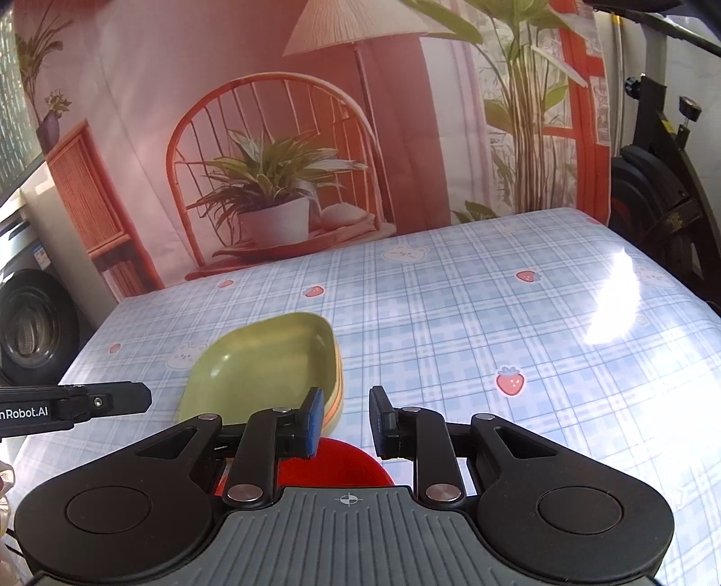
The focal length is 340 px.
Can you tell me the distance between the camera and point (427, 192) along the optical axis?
0.604m

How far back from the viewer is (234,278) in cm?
55.8

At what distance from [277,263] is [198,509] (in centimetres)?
53.9

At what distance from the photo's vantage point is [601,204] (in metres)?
0.552

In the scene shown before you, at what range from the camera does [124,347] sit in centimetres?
47.0

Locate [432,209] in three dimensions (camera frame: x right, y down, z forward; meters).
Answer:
(0.172, -0.207, 0.626)

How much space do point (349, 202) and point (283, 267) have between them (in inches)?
7.54

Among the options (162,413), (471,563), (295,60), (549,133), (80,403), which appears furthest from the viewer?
(549,133)

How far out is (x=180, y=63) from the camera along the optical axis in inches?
16.78

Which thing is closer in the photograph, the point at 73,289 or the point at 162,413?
the point at 162,413

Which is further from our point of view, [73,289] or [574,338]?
[73,289]

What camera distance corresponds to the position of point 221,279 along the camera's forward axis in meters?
0.574

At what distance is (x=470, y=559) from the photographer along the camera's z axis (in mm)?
39

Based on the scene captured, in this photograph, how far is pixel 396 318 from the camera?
36.5 cm

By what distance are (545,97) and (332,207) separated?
1.566 ft

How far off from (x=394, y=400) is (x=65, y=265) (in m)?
1.569

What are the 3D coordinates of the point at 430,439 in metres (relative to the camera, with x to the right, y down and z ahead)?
(0.021, 0.031, 0.078)

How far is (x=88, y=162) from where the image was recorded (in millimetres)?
522

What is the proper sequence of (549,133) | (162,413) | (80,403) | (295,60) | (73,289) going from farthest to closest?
(73,289)
(549,133)
(295,60)
(162,413)
(80,403)

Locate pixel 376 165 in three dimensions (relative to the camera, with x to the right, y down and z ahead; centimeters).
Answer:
(5.7, -27.3, 57.2)

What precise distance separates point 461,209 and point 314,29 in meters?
0.439

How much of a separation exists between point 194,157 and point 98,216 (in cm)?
30.4

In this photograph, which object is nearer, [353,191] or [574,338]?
[574,338]
